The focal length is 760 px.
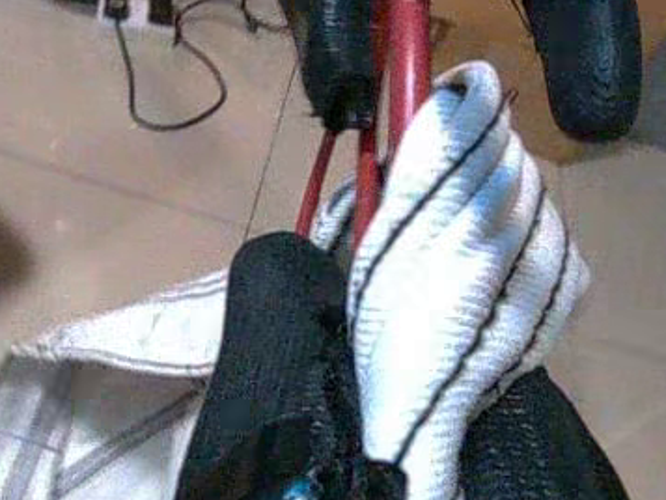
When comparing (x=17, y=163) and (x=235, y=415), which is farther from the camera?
(x=17, y=163)

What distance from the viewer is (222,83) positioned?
1222 mm

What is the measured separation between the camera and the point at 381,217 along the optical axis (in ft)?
0.24

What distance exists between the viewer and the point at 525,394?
0.238 ft

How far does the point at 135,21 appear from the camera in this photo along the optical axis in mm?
1239

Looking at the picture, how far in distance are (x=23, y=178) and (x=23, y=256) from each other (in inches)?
4.93

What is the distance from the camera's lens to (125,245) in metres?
0.99

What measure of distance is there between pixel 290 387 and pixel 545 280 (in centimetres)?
2.7

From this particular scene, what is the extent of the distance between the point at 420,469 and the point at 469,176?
2.6 cm

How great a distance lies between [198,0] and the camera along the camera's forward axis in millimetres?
1337

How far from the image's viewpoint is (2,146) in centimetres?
102.7

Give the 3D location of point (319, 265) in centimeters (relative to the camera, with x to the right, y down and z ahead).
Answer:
(-0.1, 0.2, 7.7)

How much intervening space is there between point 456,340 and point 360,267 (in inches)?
0.43

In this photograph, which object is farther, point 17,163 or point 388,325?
point 17,163

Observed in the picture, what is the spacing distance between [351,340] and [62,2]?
1.33m

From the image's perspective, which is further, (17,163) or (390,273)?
(17,163)

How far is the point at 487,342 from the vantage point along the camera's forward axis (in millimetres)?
68

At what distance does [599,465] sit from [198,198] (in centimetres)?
102.1

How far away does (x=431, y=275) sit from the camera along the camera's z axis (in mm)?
68

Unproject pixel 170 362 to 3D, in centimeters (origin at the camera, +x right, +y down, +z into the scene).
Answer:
(-2.6, 1.8, 12.4)

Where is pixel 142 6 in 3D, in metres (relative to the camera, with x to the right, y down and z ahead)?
(-0.325, -0.415, 1.263)
